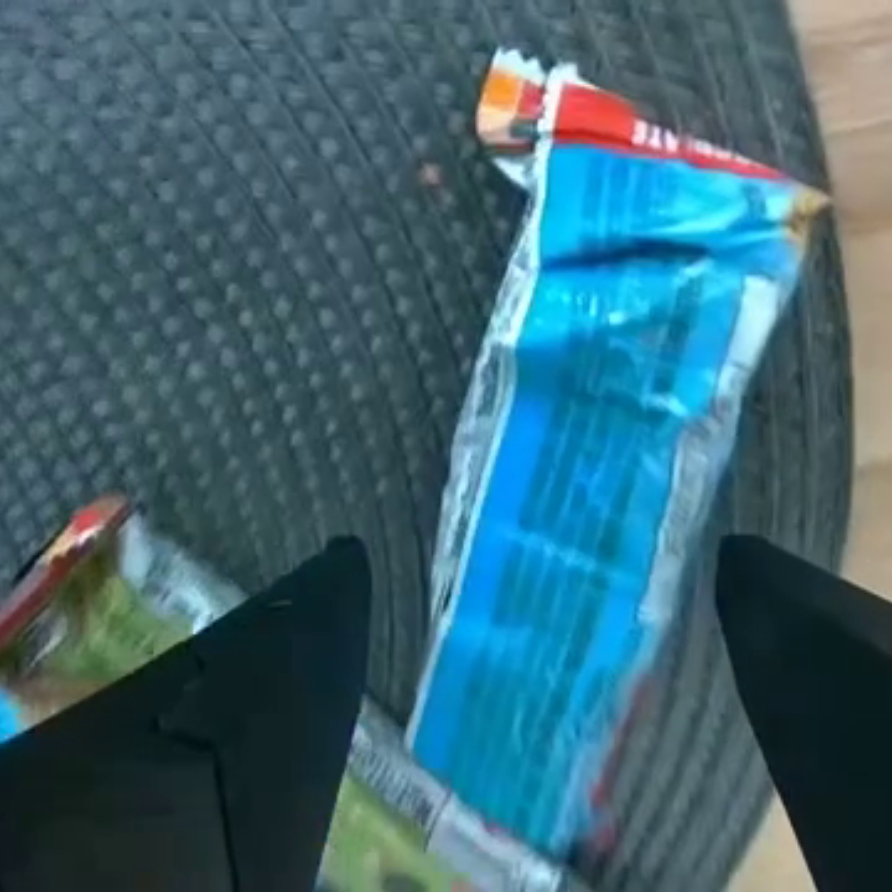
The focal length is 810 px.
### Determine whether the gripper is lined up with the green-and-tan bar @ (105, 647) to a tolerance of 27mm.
no

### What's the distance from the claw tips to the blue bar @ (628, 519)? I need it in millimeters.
16

